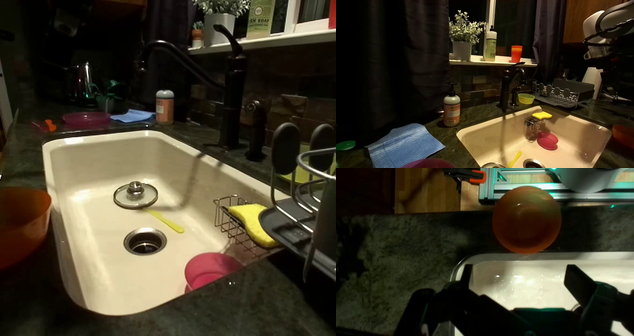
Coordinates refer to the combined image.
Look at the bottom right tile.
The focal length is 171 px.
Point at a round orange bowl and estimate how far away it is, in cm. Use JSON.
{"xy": [526, 220], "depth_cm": 34.2}
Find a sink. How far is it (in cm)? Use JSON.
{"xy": [580, 255], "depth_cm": 34.0}
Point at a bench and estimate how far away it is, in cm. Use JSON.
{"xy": [406, 261], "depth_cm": 39.0}
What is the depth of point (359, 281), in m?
0.406
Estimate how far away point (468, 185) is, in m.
0.472
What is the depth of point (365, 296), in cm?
40.2
